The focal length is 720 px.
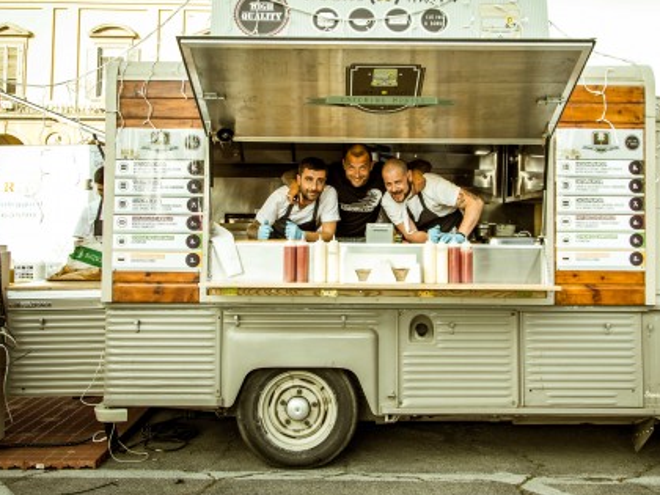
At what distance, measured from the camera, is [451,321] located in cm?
487

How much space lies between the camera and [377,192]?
239 inches

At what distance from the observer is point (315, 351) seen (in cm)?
486

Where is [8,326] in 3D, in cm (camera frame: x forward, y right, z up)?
(551, -230, -56)

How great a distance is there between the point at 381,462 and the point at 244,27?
304 centimetres

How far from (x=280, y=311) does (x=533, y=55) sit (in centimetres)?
232

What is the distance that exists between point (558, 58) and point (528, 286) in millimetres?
1462

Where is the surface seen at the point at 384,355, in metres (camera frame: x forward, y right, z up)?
(4.90, 0.37, -0.73)

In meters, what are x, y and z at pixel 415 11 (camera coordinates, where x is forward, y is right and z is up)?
(4.28, 0.52, 1.43)

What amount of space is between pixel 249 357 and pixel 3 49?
104 feet

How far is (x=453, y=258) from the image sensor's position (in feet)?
15.8

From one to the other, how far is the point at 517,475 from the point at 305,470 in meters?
1.41

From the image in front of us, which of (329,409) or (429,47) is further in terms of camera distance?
(329,409)

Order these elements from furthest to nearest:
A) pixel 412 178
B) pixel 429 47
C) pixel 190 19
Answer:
pixel 190 19, pixel 412 178, pixel 429 47

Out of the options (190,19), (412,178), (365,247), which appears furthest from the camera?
(190,19)

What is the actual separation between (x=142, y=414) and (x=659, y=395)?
152 inches

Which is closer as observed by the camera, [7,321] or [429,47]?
[429,47]

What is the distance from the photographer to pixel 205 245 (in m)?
4.97

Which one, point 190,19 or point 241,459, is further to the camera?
point 190,19

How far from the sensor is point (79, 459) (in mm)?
5085

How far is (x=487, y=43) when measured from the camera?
4084 mm

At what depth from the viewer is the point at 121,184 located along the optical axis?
5.01 metres

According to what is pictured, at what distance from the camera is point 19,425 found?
604cm
